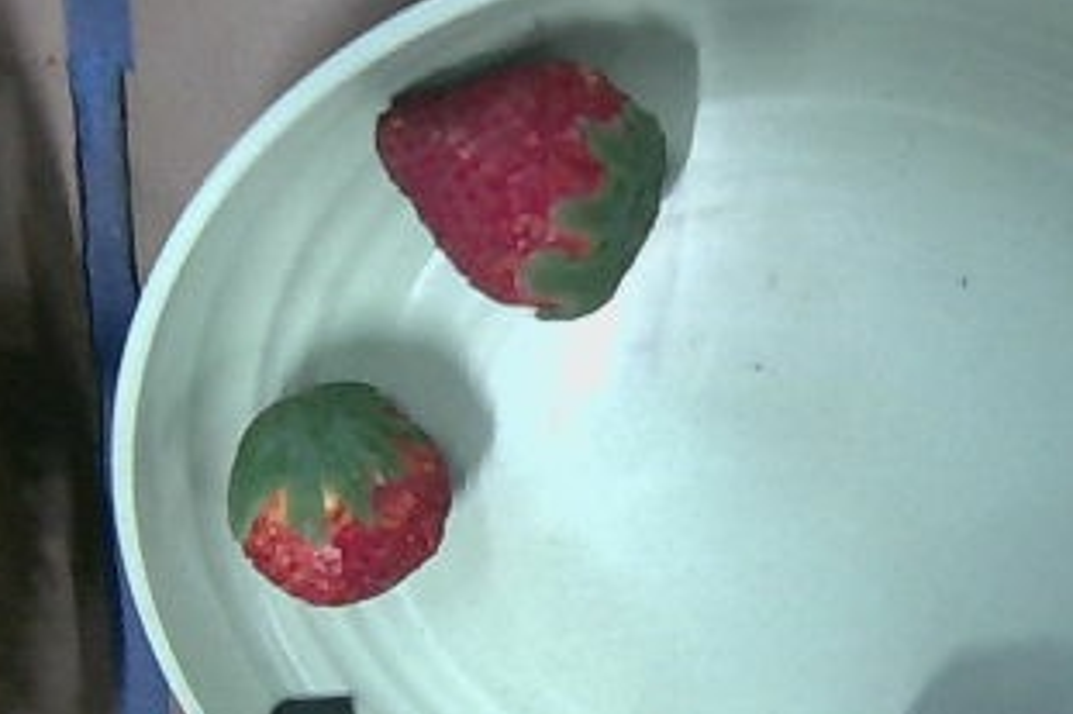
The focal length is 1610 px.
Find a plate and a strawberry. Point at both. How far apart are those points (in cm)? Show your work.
Plate: pixel (1040, 388), depth ≈ 22.1 cm
Strawberry: pixel (533, 163), depth ≈ 19.1 cm
Offset across the image ≈ 7.2 cm
Depth offset = 22.1 - 19.1 = 3.0 cm
Distance = sqrt(offset across the image^2 + depth offset^2) = sqrt(7.2^2 + 3.0^2) = 7.8 cm
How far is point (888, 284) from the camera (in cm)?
21.7
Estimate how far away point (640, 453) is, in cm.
23.8
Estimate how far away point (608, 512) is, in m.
0.244
